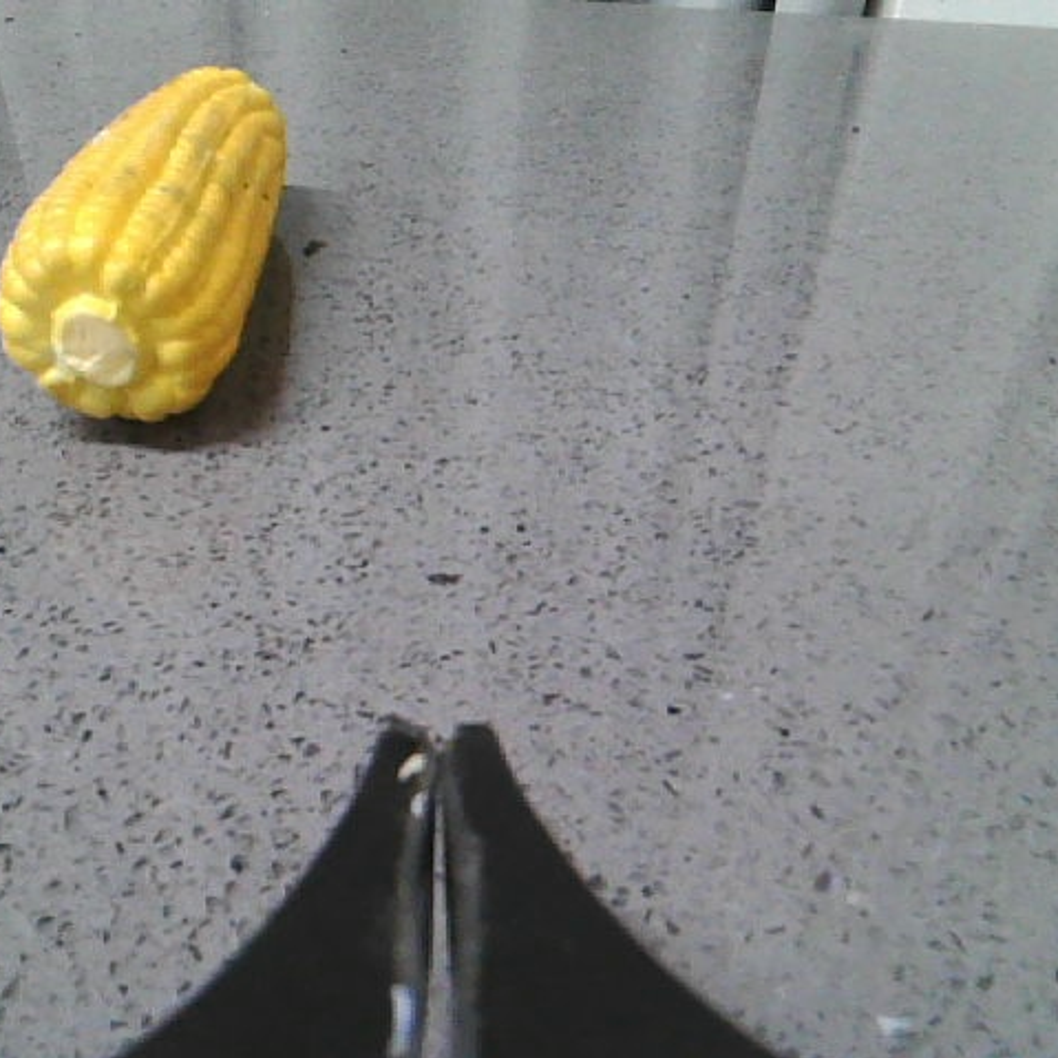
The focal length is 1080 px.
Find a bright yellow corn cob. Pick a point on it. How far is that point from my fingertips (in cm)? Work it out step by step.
Where the fingertips would meet: at (443, 800), depth ≈ 11.7 cm
Bright yellow corn cob: at (146, 241), depth ≈ 21.9 cm
Ahead = object depth - fingertip depth = 21.9 - 11.7 = 10.2 cm
Right of the fingertips ≈ -5.9 cm
Down from the fingertips ≈ -8.5 cm
Distance = √(ahead² + right² + down²) = √(10.2² + (-5.9)² + (-8.5)²) = 14.5 cm
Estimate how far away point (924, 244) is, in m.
0.347
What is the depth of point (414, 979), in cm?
7.3
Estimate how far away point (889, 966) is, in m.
0.148
